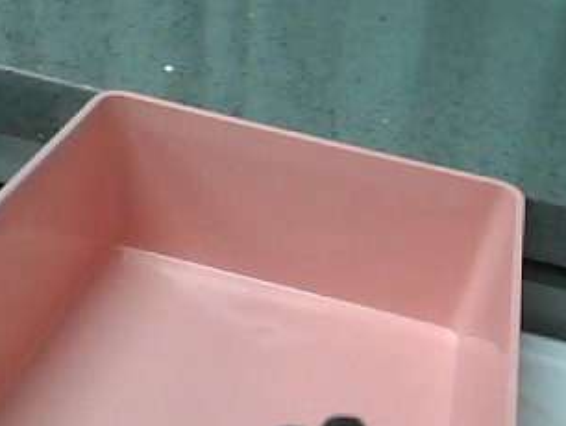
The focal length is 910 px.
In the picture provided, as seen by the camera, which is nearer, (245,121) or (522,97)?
(245,121)

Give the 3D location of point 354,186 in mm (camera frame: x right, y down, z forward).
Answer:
(40, -15, 504)

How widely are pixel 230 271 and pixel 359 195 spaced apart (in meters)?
0.099

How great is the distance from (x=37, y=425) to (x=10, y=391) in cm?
2.6

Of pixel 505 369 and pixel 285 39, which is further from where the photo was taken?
pixel 285 39

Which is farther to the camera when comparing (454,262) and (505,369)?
(454,262)

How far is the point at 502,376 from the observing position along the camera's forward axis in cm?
38.2

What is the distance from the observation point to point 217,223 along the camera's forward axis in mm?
537

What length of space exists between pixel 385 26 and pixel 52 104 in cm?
27.4

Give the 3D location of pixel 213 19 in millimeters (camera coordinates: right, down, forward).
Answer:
(-49, -136, 649)

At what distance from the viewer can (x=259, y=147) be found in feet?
1.657

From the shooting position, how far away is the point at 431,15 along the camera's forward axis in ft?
2.392

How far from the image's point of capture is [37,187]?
44.3cm

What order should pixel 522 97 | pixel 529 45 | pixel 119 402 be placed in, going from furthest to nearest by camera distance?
pixel 529 45 > pixel 522 97 > pixel 119 402

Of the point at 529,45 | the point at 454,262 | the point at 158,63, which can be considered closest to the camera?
the point at 454,262

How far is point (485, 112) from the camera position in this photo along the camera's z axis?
0.591 metres

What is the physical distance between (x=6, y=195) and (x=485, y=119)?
30.7 centimetres

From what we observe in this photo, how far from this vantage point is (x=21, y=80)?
534 millimetres

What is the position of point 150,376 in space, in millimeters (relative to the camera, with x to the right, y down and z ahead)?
(-68, 84, 468)

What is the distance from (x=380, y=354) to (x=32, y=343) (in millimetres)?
188

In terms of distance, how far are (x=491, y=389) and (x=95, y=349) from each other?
0.209 m

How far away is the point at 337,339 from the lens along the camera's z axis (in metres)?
0.516

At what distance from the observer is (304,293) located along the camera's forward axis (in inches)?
21.54
